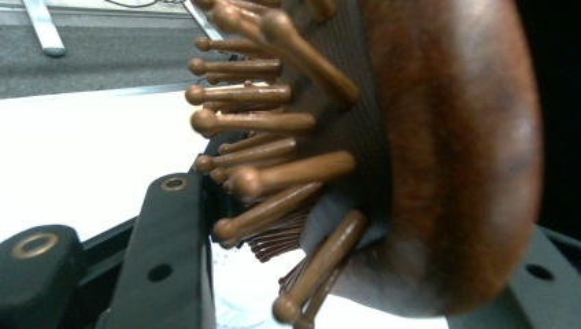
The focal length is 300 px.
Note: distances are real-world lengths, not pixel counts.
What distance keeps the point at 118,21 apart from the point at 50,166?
1336 millimetres

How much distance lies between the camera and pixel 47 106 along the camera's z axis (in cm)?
32.0

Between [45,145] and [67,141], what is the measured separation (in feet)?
0.060

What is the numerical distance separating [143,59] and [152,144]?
3.624 feet

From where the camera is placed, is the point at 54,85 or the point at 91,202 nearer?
the point at 91,202

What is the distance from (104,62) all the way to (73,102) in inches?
39.01

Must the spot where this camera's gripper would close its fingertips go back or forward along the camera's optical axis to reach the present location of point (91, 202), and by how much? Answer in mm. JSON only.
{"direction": "forward", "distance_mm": 162}

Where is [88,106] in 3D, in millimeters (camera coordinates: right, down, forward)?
(-233, -68, 340)

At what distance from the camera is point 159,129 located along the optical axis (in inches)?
14.00

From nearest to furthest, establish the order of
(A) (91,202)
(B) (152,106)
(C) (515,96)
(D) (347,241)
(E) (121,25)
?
(C) (515,96) < (D) (347,241) < (A) (91,202) < (B) (152,106) < (E) (121,25)

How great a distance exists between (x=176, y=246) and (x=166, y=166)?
0.286 m

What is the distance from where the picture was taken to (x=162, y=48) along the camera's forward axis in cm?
134.9

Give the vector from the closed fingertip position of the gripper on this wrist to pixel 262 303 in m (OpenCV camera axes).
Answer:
(-0.031, 0.134, 0.168)

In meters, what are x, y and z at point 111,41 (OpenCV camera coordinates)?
(-0.740, -0.509, 1.220)

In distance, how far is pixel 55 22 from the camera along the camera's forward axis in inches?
44.72

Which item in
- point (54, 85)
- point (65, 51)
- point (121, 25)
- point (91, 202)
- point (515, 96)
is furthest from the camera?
point (121, 25)

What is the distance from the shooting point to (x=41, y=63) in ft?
3.297

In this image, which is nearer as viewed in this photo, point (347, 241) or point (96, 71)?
point (347, 241)

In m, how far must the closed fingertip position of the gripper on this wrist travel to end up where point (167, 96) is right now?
0.348

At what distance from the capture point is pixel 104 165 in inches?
11.70

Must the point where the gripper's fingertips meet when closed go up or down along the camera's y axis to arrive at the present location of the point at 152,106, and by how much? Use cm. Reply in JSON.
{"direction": "up", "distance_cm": 7.0}

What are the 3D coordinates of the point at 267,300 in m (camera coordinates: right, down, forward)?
(-0.022, 0.129, 0.281)

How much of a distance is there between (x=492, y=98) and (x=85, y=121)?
0.384 m

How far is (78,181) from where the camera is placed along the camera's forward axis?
276mm

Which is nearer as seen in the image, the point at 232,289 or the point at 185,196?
the point at 185,196

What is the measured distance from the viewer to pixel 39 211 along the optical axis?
0.811ft

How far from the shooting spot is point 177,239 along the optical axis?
0.066m
